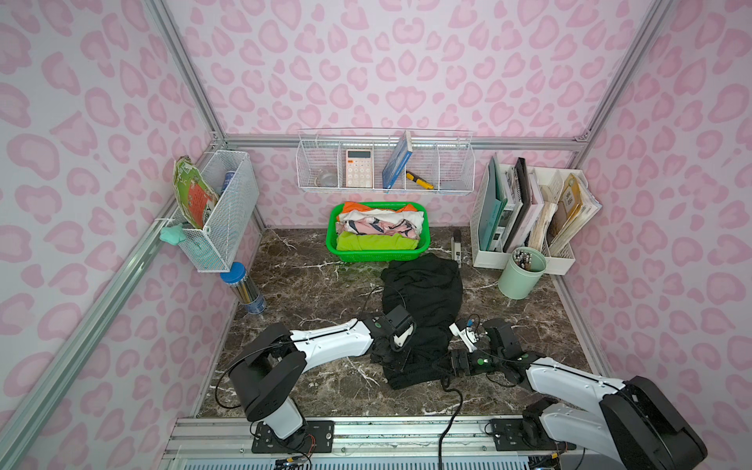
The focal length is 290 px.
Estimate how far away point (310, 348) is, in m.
0.489
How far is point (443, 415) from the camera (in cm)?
78.8
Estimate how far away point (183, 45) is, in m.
0.759
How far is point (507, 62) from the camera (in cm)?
81.7
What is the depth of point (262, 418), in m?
0.465
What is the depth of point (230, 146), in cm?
96.8
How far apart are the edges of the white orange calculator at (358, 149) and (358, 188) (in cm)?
12.8
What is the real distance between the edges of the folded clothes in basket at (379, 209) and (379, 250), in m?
0.186
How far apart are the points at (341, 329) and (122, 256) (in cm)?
50.1
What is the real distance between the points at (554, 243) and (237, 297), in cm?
108.6
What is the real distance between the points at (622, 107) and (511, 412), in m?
0.919
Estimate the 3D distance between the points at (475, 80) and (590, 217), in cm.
56.6
